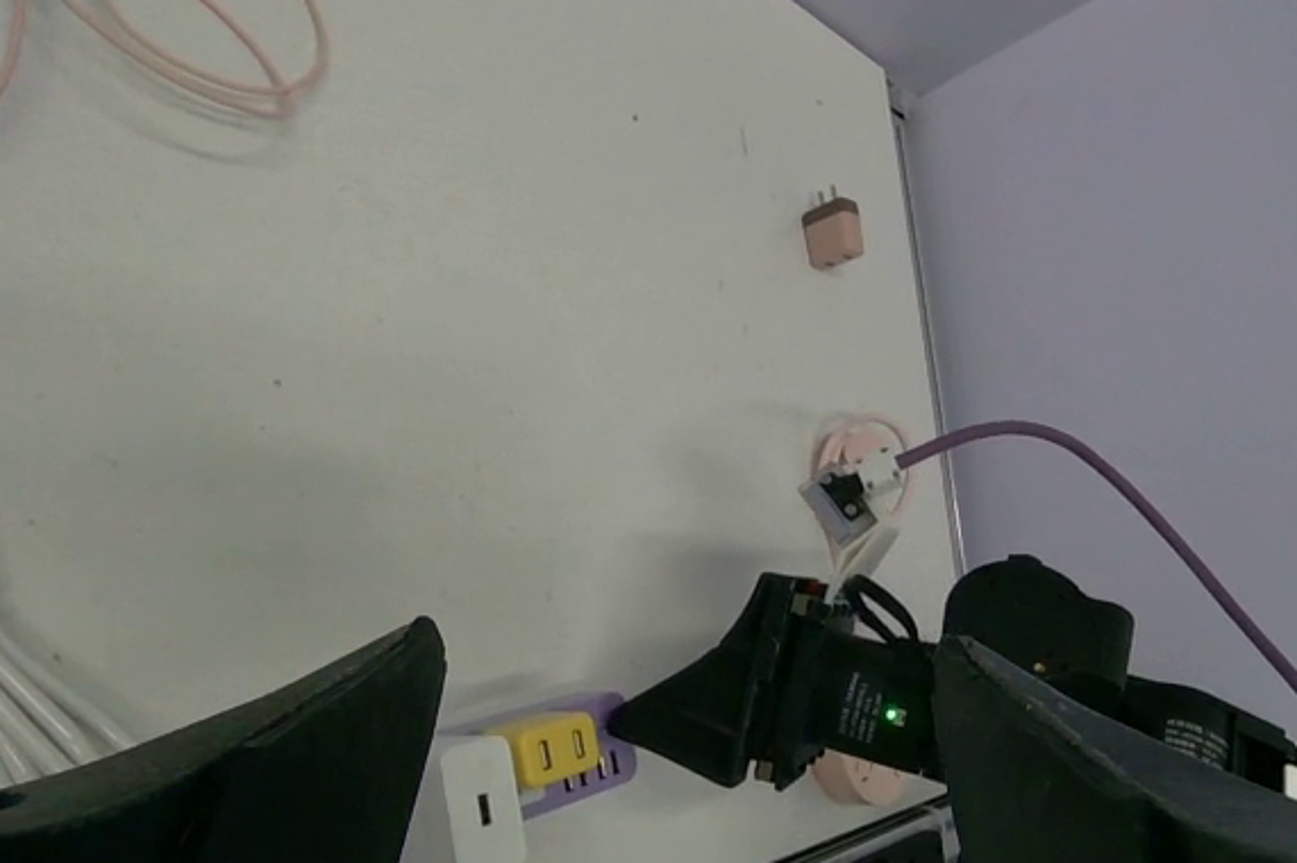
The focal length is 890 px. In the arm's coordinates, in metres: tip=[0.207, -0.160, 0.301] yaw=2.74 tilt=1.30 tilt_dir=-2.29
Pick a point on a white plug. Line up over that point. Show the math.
White plug: at (464, 834)
Going straight down, the gripper lands at: (143, 721)
Gap right in the image ≈ 0.093 m
Gap up in the image ≈ -0.040 m
Image right, in the arm's axes = (cos(yaw), sin(yaw)) = (cos(2.74), sin(2.74)) = (-0.920, 0.391)
Image up, in the arm's axes = (-sin(yaw), cos(yaw)) = (-0.391, -0.920)
Move = gap right × image right + gap up × image up = 0.093 × (-0.920, 0.391) + (-0.040) × (-0.391, -0.920) = (-0.070, 0.073) m
New position = tip + move = (0.207, -0.160) + (-0.070, 0.073) = (0.137, -0.087) m
Distance to move = √((-0.070)² + 0.073²) = 0.101 m
Lined up before moving (within 0.02 m)? 0.101 ≥ 0.02, so no
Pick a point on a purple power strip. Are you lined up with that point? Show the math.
Purple power strip: at (616, 766)
Going straight down, the gripper lands at: (143, 721)
Gap right in the image ≈ 0.213 m
Gap up in the image ≈ -0.010 m
Image right, in the arm's axes = (cos(yaw), sin(yaw)) = (cos(2.74), sin(2.74)) = (-0.920, 0.391)
Image up, in the arm's axes = (-sin(yaw), cos(yaw)) = (-0.391, -0.920)
Move = gap right × image right + gap up × image up = 0.213 × (-0.920, 0.391) + (-0.010) × (-0.391, -0.920) = (-0.192, 0.092) m
New position = tip + move = (0.207, -0.160) + (-0.192, 0.092) = (0.015, -0.068) m
Distance to move = √((-0.192)² + 0.092²) = 0.213 m
Lined up (within 0.02 m)? 0.213 ≥ 0.02, so no
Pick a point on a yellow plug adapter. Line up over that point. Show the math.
Yellow plug adapter: at (555, 743)
Going straight down, the gripper lands at: (143, 721)
Gap right in the image ≈ 0.139 m
Gap up in the image ≈ -0.003 m
Image right, in the arm's axes = (cos(yaw), sin(yaw)) = (cos(2.74), sin(2.74)) = (-0.920, 0.391)
Image up, in the arm's axes = (-sin(yaw), cos(yaw)) = (-0.391, -0.920)
Move = gap right × image right + gap up × image up = 0.139 × (-0.920, 0.391) + (-0.003) × (-0.391, -0.920) = (-0.127, 0.057) m
New position = tip + move = (0.207, -0.160) + (-0.127, 0.057) = (0.080, -0.103) m
Distance to move = √((-0.127)² + 0.057²) = 0.139 m
Lined up before moving (within 0.02 m)? 0.139 ≥ 0.02, so no
